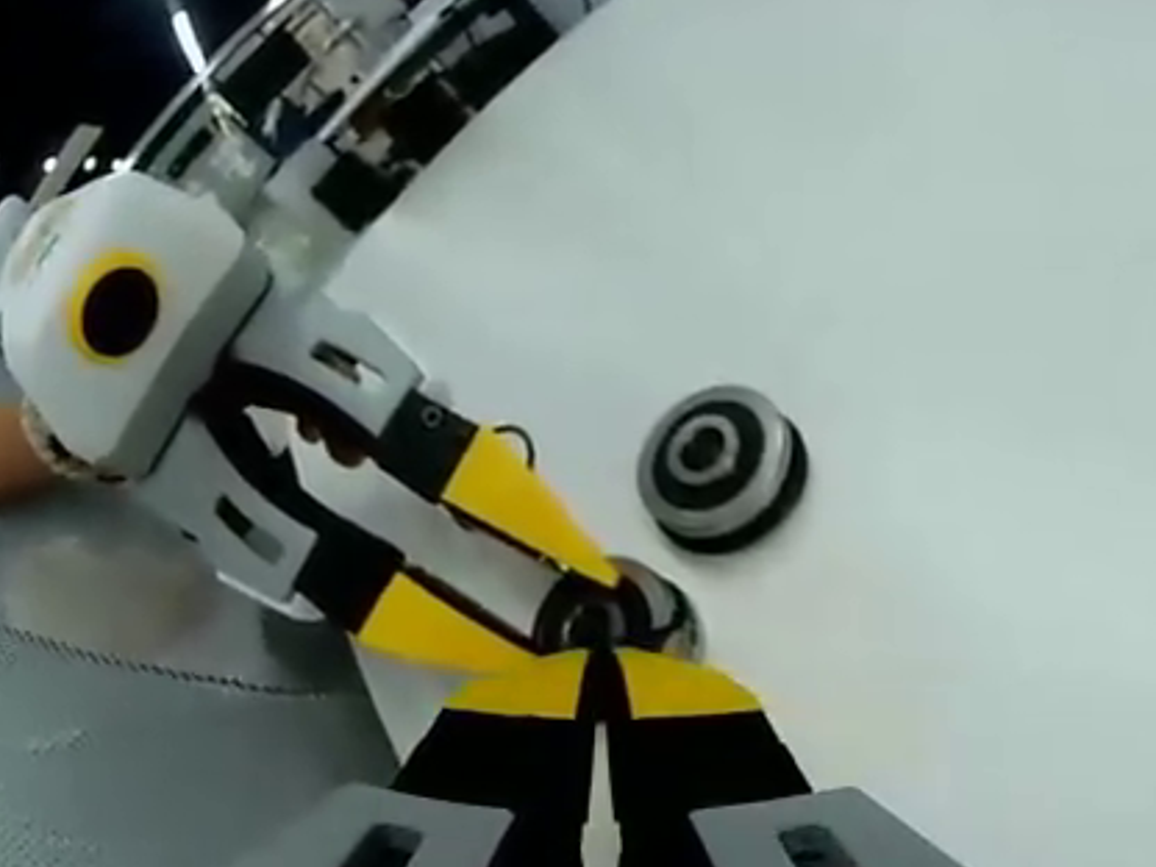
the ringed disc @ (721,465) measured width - 41 mm
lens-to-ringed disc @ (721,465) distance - 138 mm
